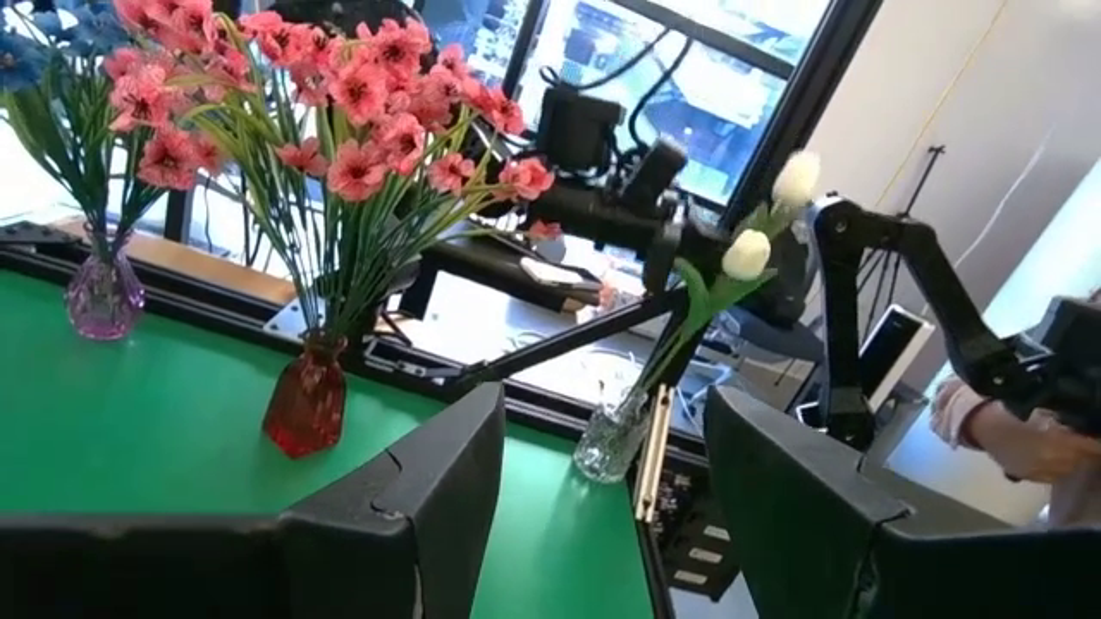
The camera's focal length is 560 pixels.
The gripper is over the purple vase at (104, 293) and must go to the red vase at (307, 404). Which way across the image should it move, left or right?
right
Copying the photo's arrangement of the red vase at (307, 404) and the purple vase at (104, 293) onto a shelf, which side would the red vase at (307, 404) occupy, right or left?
right
